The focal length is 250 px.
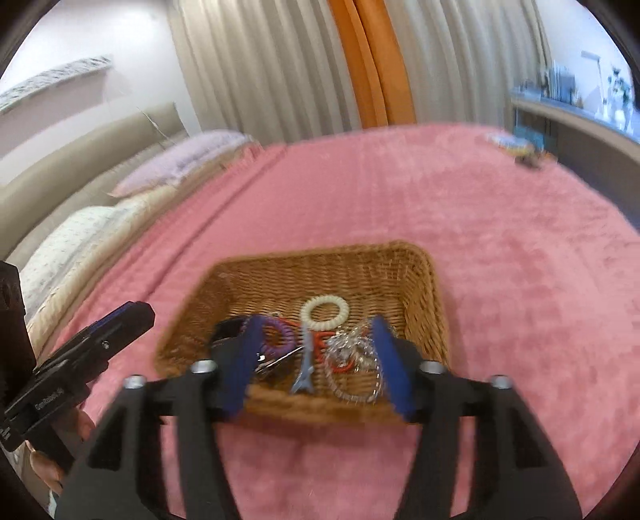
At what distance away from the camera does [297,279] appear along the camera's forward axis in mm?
306

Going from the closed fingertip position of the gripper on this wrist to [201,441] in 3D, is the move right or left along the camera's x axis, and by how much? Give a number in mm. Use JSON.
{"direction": "left", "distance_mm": 33}

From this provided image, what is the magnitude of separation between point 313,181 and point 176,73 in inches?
80.28

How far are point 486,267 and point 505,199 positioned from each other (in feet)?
0.738

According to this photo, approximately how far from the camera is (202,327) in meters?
0.282

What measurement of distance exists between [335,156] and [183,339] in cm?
78.7

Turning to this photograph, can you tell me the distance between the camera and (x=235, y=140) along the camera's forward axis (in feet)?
3.859

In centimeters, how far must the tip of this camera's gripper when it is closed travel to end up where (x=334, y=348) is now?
10.4

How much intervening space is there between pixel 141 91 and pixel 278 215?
177.0 cm

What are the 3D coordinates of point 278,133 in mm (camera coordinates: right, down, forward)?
(-332, -1038, 1810)

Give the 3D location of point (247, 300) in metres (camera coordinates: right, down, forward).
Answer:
(-0.102, 0.057, 0.336)

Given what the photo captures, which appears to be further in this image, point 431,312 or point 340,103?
point 340,103

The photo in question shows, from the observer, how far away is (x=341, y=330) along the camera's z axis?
0.807 feet

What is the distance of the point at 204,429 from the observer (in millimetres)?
52

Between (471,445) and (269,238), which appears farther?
(269,238)

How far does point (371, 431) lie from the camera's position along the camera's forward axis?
0.169 m

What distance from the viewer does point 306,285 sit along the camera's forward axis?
305 millimetres

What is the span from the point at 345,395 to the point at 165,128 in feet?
5.891

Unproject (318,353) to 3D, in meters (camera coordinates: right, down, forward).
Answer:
(-0.001, 0.090, 0.227)

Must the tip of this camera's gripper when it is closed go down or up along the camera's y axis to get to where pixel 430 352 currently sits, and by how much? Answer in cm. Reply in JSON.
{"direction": "down", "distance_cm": 3.4}

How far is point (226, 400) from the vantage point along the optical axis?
6.8 cm

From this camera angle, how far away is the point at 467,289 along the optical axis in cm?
25.6

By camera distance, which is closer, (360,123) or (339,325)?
(339,325)

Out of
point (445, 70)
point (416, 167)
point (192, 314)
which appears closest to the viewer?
point (192, 314)

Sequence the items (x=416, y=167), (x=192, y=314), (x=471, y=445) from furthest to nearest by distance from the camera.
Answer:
(x=416, y=167), (x=192, y=314), (x=471, y=445)

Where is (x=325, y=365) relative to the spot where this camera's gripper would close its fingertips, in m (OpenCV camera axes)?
(0.005, 0.061, 0.086)

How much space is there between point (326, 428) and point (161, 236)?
0.698 m
